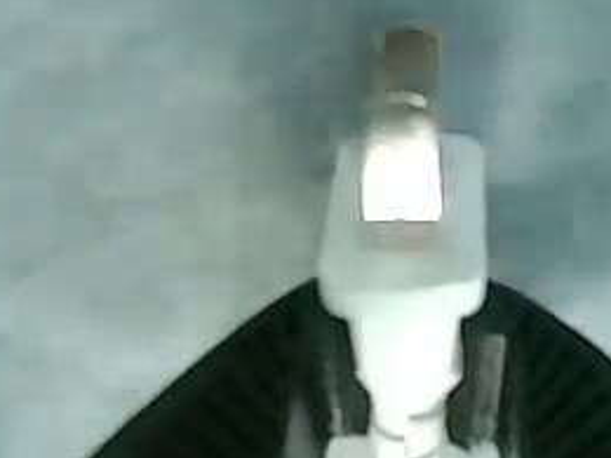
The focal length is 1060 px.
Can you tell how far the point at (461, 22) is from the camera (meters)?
Relative to the camera, the point at (461, 22) sits at a depth of 0.098 m.
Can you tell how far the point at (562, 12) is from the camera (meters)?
Relative to the camera, the point at (562, 12) sits at a depth of 0.093 m.
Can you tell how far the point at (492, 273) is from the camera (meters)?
Relative to the camera, the point at (492, 273) sits at a depth of 0.115 m.
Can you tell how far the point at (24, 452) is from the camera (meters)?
Relative to the camera, the point at (24, 452) sits at a depth of 0.175 m.
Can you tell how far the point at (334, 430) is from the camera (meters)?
Relative to the camera, the point at (334, 430) sits at a depth of 0.118 m.
